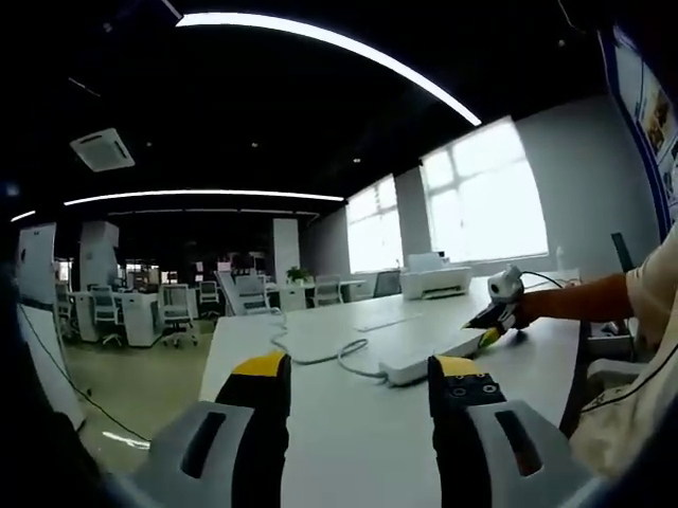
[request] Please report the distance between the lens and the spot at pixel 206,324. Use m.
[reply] Roughly 3.87 meters.
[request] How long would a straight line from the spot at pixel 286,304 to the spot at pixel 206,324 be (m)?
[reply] The distance is about 2.53 meters.
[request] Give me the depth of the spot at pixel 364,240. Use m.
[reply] That's 4.69 meters.
